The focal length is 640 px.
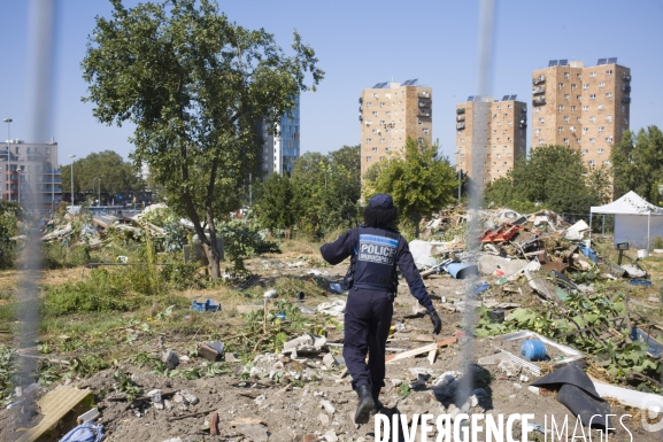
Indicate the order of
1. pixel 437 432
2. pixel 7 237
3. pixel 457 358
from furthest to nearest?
1. pixel 7 237
2. pixel 457 358
3. pixel 437 432

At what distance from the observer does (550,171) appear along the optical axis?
45.8m

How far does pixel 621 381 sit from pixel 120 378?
4.67 meters

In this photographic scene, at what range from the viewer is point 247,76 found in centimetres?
1321

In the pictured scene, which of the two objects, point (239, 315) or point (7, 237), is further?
point (7, 237)

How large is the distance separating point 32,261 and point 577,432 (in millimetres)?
4149

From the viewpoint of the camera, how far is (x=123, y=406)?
5.18 metres

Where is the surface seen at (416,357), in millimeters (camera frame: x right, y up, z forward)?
(922, -1483, 7004)

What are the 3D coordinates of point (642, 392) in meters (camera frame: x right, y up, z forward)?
(2.82, -1.55, 5.86)

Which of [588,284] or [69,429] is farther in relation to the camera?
[588,284]

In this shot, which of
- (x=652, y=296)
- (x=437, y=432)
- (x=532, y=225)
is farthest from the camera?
(x=532, y=225)

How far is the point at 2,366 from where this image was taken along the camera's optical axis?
6.73m

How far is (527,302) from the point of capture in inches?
420

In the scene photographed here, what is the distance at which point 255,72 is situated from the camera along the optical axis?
13157 mm

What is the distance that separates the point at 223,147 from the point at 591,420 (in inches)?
360

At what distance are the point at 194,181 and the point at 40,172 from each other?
10482 millimetres

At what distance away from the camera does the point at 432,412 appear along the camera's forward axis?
5094 millimetres

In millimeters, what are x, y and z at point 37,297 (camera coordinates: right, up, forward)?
(-1407, -368, 3079)

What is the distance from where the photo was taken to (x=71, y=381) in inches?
234

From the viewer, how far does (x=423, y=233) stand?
2963 centimetres

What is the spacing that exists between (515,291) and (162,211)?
568 inches

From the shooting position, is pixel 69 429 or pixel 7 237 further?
pixel 7 237

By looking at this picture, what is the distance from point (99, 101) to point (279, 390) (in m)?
8.38
